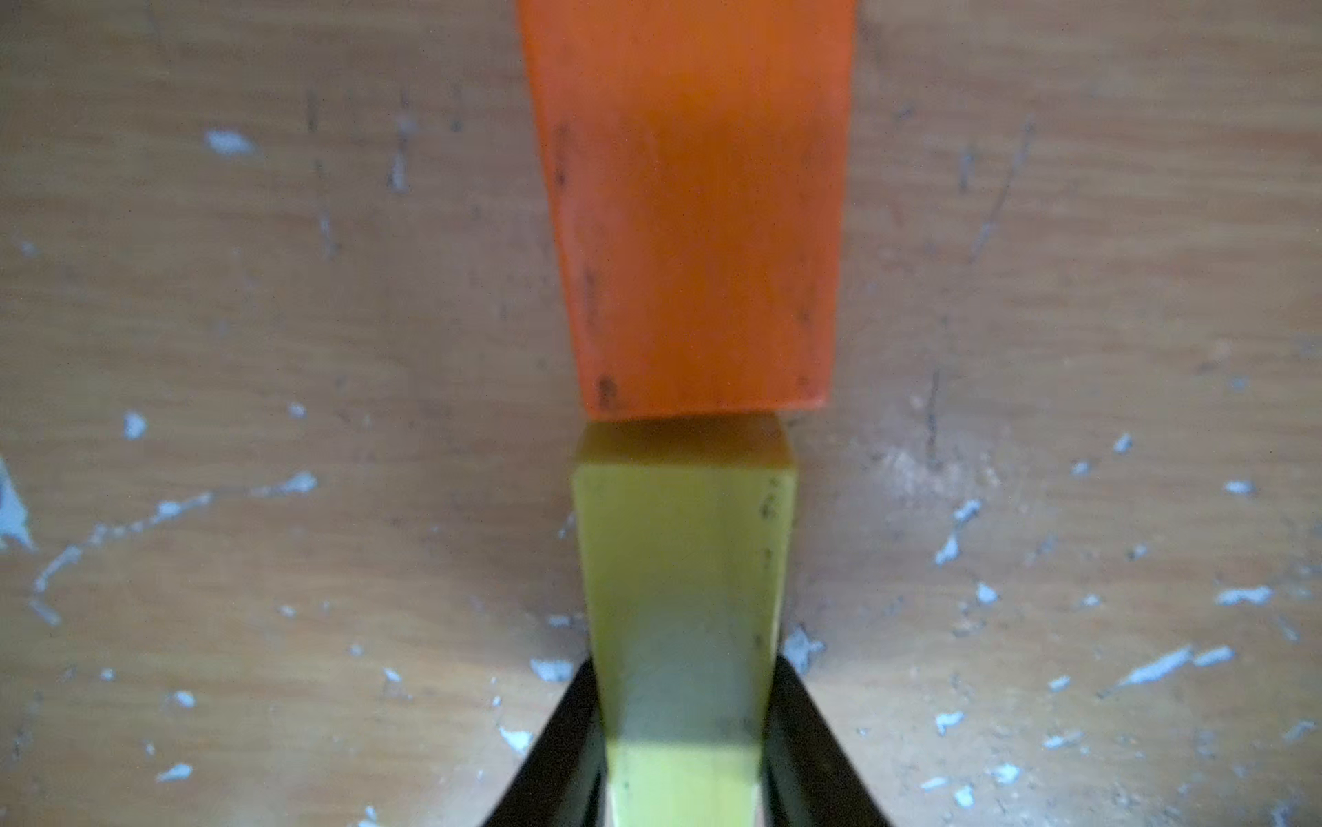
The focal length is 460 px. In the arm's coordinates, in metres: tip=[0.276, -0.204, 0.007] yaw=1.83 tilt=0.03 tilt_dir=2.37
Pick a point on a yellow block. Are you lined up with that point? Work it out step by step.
Yellow block: pixel (672, 750)
Spot straight below the gripper: (677, 681)
Error right in the image ≈ -0.001 m
Error up in the image ≈ 0.001 m
Image right, in the arm's axes = (cos(yaw), sin(yaw)) = (cos(1.83), sin(1.83)) = (-0.256, 0.967)
Image up, in the arm's axes = (-sin(yaw), cos(yaw)) = (-0.967, -0.256)
Move = error right × image right + error up × image up = -0.001 × (-0.256, 0.967) + 0.001 × (-0.967, -0.256) = (-0.001, -0.001) m
New position = tip + move = (0.276, -0.204) + (-0.001, -0.001) = (0.275, -0.205) m
Length of the move = √((-0.001)² + (-0.001)²) = 0.001 m
Lined up (within 0.02 m)? 0.001 < 0.02, so yes
